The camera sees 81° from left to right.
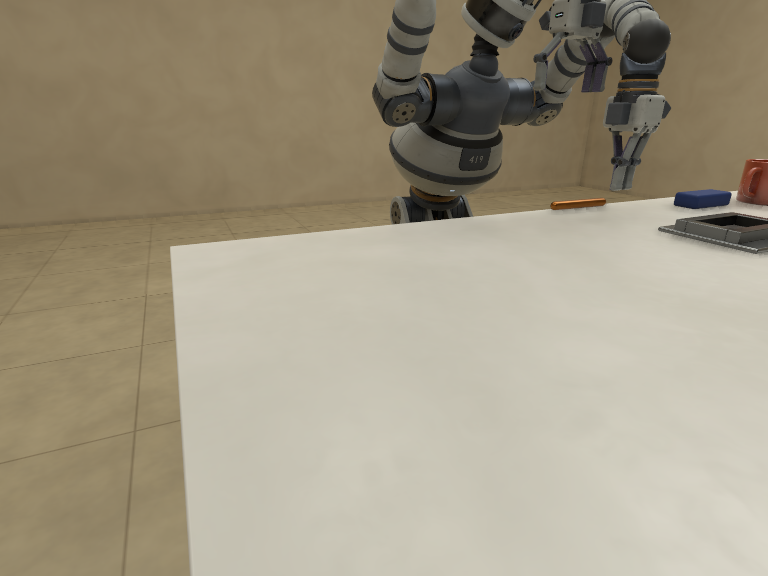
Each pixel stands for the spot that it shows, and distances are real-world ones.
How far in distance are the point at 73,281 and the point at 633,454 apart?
3038mm

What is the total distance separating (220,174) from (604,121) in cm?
406.4

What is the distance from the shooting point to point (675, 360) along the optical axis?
0.353m

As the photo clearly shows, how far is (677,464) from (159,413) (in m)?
1.543

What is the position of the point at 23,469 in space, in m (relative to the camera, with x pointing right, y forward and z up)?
(-0.991, 1.230, -0.499)

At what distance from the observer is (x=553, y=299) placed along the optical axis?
46.8cm

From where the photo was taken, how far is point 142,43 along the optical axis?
3704 millimetres

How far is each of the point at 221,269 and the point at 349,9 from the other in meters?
4.576

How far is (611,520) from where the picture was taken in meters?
0.213

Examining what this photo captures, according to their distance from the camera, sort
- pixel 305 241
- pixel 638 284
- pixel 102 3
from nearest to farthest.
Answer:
pixel 638 284
pixel 305 241
pixel 102 3

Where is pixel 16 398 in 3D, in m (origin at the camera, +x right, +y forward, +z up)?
(-1.259, 1.532, -0.378)

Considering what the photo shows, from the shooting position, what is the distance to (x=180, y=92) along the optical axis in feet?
12.895

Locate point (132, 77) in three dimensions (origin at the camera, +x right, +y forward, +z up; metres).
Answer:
(-2.109, 3.752, 1.765)

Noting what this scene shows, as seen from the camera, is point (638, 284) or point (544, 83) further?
point (544, 83)

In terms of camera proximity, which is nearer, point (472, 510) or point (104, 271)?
point (472, 510)

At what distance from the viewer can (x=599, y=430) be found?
274 millimetres

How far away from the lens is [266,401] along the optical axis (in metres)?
0.298

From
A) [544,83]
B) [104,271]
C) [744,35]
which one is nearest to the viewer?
[544,83]

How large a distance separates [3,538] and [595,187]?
6.557 meters

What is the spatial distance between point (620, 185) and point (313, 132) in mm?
4108

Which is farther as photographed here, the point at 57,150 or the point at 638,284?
the point at 57,150

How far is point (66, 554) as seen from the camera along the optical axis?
3.265ft

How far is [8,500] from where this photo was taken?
113.1 centimetres
